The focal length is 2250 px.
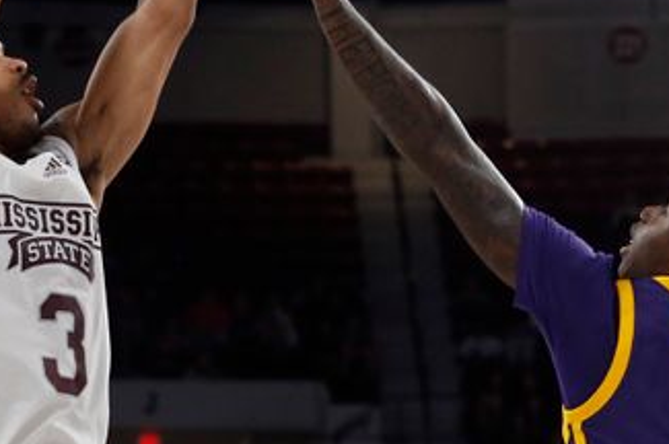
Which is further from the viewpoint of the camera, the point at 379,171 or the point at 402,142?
the point at 379,171

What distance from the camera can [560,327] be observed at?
15.4 feet

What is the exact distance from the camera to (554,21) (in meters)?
26.5

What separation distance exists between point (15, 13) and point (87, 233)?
70.6 ft

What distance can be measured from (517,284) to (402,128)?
0.44m

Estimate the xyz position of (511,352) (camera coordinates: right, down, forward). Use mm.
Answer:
(1841, 1358, 23435)

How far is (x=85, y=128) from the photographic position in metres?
5.32

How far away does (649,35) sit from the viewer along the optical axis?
26.2 m

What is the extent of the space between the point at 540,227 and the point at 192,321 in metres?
19.3

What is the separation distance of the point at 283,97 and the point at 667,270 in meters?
22.4

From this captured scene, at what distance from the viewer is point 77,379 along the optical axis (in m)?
4.78

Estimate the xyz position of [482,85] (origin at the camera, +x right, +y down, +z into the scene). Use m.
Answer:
(1.77, -1.64, 26.87)

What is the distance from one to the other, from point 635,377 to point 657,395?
60 mm

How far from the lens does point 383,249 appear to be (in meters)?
25.9

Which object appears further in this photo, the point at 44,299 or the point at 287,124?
the point at 287,124

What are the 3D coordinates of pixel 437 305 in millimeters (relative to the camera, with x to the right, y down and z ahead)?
(1150, 930, 25159)

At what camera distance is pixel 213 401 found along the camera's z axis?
75.1ft

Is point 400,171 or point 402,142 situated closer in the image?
point 402,142

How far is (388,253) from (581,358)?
69.4ft

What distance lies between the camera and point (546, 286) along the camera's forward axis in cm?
471

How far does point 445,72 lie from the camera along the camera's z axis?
2687 centimetres
